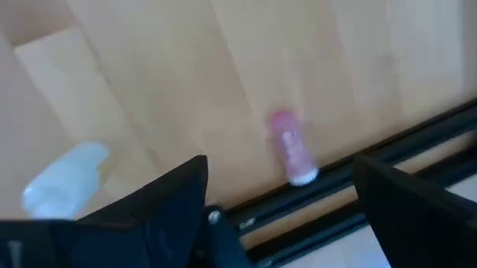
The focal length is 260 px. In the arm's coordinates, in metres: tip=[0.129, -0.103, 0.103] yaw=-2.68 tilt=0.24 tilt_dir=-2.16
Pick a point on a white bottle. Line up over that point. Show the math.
White bottle: pixel (58, 193)
Going straight down, the gripper lands at: (236, 114)
Error right in the picture ≈ -0.115 m
Error up in the picture ≈ -0.032 m
Picture right, in the arm's axes = (cos(yaw), sin(yaw)) = (cos(-2.68), sin(-2.68)) = (-0.895, -0.445)
Picture up, in the arm's axes = (-sin(yaw), cos(yaw)) = (0.445, -0.895)
Move = error right * picture right + error up * picture up = -0.115 * (-0.895, -0.445) + (-0.032) * (0.445, -0.895) = (0.089, 0.080) m
New position = tip + move = (0.129, -0.103) + (0.089, 0.080) = (0.218, -0.023) m
Length of the move = sqrt(0.089^2 + 0.080^2) = 0.120 m
Lined up to begin with (within 0.02 m)? 0.120 >= 0.02, so no
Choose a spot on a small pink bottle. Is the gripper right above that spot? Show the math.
Small pink bottle: pixel (302, 170)
Going straight down, the gripper lands at: (236, 114)
Error right in the picture ≈ 0.056 m
Error up in the picture ≈ -0.049 m
Picture right, in the arm's axes = (cos(yaw), sin(yaw)) = (cos(-2.68), sin(-2.68)) = (-0.895, -0.445)
Picture up, in the arm's axes = (-sin(yaw), cos(yaw)) = (0.445, -0.895)
Move = error right * picture right + error up * picture up = 0.056 * (-0.895, -0.445) + (-0.049) * (0.445, -0.895) = (-0.072, 0.019) m
New position = tip + move = (0.129, -0.103) + (-0.072, 0.019) = (0.057, -0.084) m
Length of the move = sqrt((-0.072)^2 + 0.019^2) = 0.074 m
Lined up (within 0.02 m)? 0.074 >= 0.02, so no
